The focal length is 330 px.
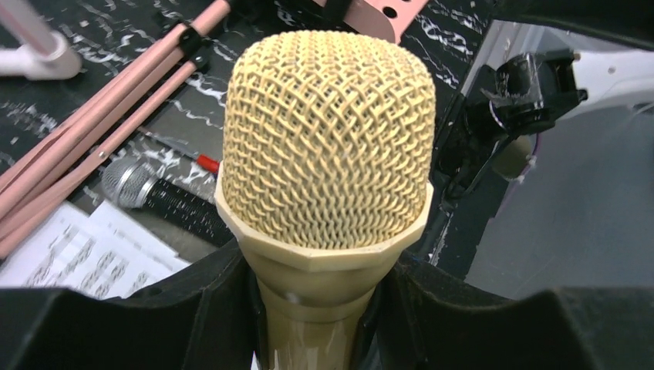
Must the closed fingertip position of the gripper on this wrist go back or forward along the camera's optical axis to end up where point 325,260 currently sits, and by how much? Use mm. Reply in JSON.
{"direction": "back", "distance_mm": 89}

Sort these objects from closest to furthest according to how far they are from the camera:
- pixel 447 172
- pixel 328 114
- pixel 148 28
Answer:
1. pixel 328 114
2. pixel 148 28
3. pixel 447 172

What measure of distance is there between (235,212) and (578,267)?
0.611 m

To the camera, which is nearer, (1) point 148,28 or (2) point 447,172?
(1) point 148,28

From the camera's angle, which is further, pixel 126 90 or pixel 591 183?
pixel 591 183

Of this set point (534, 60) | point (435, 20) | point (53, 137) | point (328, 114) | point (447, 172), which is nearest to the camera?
point (328, 114)

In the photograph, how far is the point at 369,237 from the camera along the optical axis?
0.060 meters

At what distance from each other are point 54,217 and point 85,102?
13.1 cm

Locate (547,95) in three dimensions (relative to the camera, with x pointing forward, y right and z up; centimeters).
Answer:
(36.3, 24.9, 10.2)

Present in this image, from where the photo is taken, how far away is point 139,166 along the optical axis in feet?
1.108

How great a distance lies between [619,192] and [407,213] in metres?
0.689

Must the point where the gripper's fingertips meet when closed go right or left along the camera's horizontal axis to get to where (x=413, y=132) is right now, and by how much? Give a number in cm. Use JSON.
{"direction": "right", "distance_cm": 1.8}

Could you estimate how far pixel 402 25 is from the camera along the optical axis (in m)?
0.389

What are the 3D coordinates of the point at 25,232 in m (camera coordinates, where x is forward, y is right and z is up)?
(0.324, -0.291, -0.044)

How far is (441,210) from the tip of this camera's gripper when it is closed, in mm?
354

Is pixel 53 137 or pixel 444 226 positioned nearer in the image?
pixel 53 137

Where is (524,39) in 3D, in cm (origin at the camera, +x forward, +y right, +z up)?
(56.1, 34.6, 25.3)

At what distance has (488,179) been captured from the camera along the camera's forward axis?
1.600ft

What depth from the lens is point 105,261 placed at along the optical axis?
0.346 m

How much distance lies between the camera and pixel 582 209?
1.721 ft

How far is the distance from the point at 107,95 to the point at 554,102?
47.7 centimetres

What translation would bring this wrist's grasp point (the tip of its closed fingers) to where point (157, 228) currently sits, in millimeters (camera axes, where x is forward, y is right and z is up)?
(216, -177, -27)

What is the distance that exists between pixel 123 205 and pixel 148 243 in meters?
0.049

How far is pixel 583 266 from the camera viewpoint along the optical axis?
504 mm

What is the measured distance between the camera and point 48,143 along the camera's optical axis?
32.1 centimetres

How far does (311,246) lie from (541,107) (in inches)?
15.86

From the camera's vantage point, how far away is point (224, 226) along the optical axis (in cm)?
35.5
